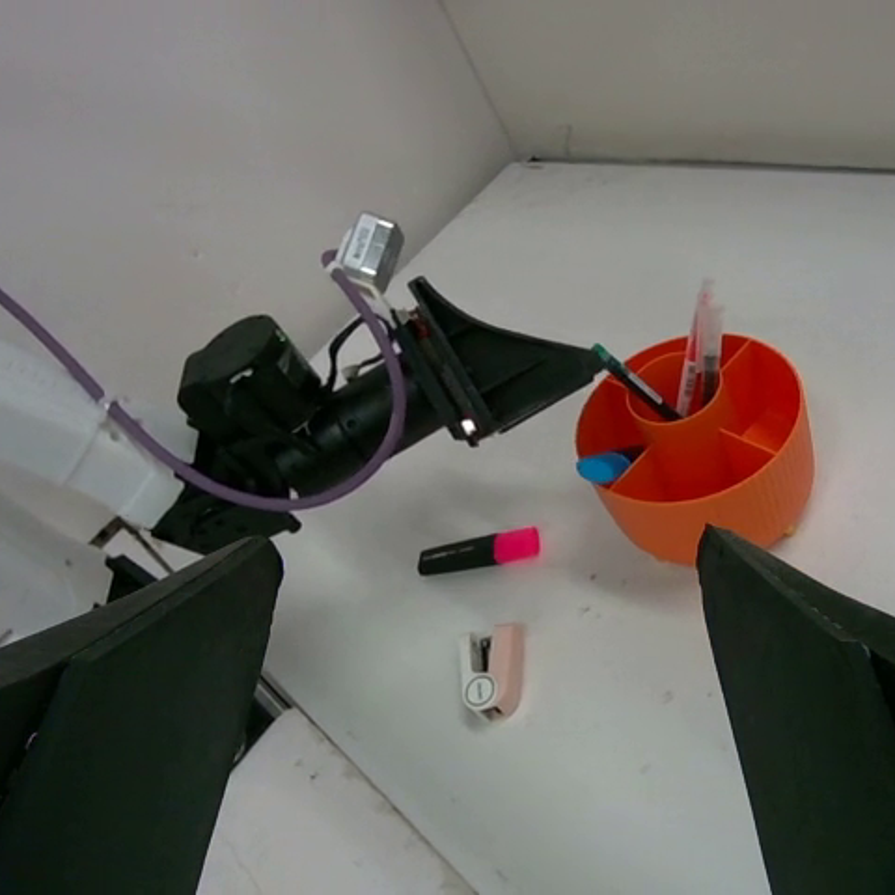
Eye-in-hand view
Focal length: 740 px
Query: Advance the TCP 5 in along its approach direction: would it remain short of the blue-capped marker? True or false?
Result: True
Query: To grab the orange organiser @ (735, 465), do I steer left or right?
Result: Right
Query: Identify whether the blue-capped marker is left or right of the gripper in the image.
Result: Right
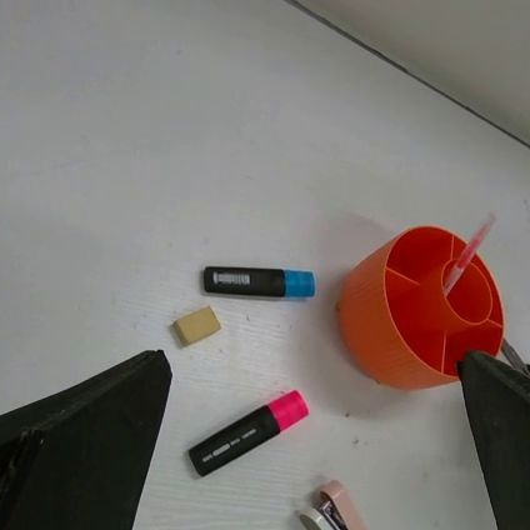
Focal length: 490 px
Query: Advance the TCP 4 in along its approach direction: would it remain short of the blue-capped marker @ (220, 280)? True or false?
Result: True
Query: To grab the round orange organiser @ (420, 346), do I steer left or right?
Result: Right
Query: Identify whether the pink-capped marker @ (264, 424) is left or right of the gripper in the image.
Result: Left
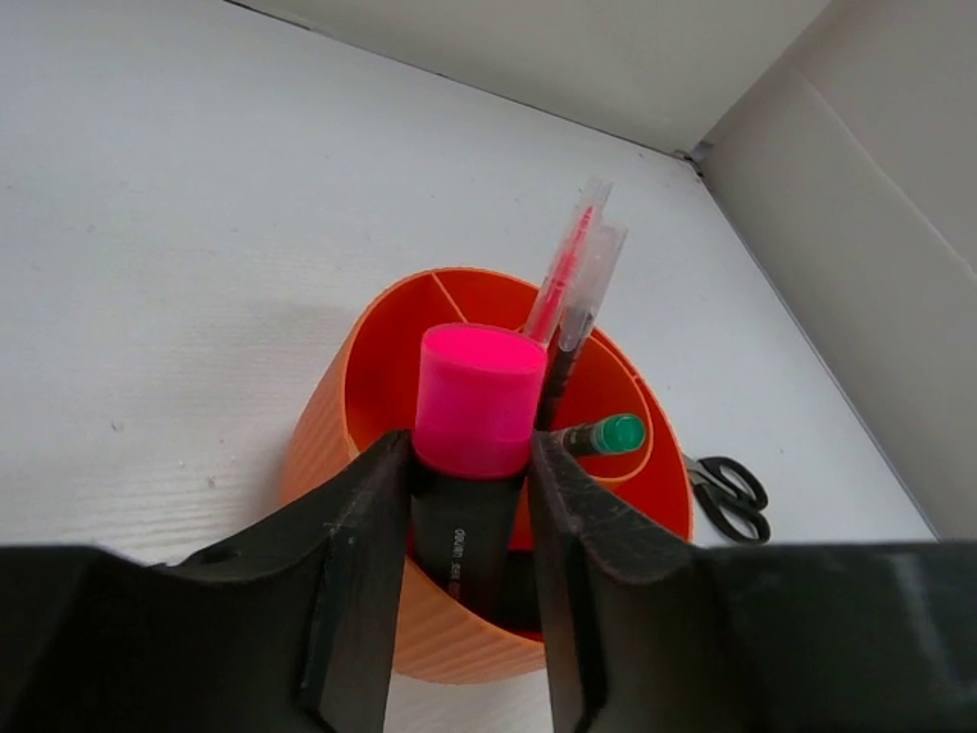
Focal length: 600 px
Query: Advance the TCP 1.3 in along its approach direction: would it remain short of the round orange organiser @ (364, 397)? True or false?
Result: True
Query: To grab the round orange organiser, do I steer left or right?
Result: Left
